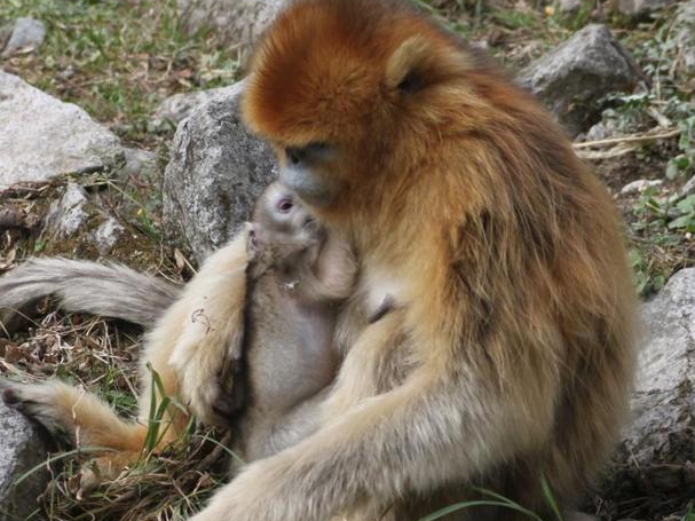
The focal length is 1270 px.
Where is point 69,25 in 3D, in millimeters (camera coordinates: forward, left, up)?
(8746, 1924, 1623)

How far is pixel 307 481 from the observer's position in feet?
12.4

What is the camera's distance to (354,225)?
13.5 ft

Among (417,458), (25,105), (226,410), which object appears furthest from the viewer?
(25,105)

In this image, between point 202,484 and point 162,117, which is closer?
point 202,484

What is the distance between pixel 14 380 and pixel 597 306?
2.47m

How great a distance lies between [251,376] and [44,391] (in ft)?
2.75

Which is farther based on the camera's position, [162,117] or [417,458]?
[162,117]

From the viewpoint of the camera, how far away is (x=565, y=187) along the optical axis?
3982mm

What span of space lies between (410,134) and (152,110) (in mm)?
3942

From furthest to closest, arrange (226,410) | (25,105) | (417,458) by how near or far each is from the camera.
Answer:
(25,105)
(226,410)
(417,458)

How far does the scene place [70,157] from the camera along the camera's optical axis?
21.9 ft

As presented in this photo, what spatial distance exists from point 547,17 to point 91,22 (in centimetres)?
314

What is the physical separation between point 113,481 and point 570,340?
1.76 m

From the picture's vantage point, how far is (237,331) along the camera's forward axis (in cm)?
448

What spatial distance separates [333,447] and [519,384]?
0.58 m

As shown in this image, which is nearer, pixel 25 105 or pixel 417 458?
pixel 417 458

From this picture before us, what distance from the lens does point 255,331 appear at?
14.6 ft

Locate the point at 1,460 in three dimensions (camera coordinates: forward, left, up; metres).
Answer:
(4.31, 1.18, -0.68)

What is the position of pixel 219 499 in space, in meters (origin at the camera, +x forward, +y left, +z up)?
(3.90, 0.39, -0.74)

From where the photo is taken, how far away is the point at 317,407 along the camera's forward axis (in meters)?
4.35

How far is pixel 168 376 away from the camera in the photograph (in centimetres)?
474

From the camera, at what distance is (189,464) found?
4.71m
